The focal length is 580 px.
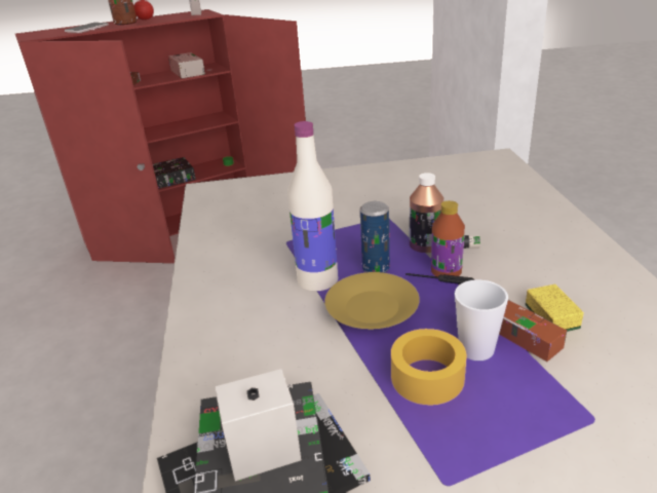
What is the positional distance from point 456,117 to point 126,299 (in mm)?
1477

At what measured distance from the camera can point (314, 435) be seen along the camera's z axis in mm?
730

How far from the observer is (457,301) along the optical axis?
0.834m

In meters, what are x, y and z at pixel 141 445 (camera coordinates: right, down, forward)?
(-0.534, 0.569, 1.700)

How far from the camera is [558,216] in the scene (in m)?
1.237

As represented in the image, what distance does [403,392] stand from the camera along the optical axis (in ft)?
2.670

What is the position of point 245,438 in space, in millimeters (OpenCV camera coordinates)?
(-92, 214, 654)

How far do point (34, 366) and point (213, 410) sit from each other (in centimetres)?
151.5

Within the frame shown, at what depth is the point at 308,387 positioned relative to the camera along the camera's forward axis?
803 mm

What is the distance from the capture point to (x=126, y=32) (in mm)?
2455

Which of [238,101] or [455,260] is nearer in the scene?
[455,260]

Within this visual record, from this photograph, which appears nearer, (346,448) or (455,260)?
(346,448)

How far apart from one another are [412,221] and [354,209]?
0.229 metres

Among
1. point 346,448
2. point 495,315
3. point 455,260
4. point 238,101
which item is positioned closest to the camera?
point 346,448

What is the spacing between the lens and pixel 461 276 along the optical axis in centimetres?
103.8

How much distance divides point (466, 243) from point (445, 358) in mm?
339

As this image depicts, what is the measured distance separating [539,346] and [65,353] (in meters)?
1.743

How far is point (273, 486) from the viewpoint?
673 millimetres

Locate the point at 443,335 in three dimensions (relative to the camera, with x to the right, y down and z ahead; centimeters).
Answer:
(17.3, 13.3, 85.4)

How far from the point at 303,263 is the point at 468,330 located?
0.330 meters

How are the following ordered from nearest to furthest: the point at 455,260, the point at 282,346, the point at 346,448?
the point at 346,448
the point at 282,346
the point at 455,260

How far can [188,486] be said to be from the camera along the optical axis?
71.1cm

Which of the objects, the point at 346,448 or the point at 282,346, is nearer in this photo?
the point at 346,448
